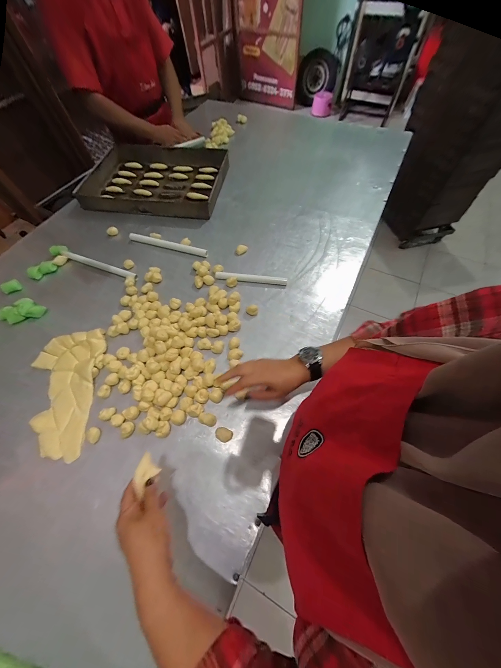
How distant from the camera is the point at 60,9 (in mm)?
777

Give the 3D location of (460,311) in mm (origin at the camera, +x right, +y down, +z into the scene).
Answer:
(211, -23, 232)

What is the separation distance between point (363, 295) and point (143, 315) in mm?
1504

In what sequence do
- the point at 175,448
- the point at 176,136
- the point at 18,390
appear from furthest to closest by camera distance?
the point at 176,136
the point at 18,390
the point at 175,448

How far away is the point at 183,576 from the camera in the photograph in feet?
1.290

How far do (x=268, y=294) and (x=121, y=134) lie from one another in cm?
117.2

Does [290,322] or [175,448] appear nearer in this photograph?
[175,448]

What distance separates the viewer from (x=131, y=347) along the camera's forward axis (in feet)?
2.091

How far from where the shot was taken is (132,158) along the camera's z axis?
3.353 feet

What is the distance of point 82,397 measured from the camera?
53.5 centimetres

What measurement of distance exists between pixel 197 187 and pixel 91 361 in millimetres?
772

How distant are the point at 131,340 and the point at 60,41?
3.858ft

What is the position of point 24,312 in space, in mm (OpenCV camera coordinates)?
(-625, -59, 639)

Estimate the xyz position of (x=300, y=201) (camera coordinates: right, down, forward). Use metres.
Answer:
(0.284, -0.749, 1.304)

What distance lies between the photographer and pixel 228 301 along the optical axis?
628 millimetres

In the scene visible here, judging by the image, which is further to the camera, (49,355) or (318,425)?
(49,355)

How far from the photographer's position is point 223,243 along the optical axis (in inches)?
29.28

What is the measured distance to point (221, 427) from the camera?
1.589ft

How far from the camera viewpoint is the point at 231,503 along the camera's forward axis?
0.435m

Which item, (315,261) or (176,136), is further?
(176,136)

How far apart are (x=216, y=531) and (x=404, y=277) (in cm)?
201.0

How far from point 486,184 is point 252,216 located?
204.9cm

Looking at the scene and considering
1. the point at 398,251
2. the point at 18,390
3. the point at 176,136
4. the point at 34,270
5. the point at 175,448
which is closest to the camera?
the point at 175,448
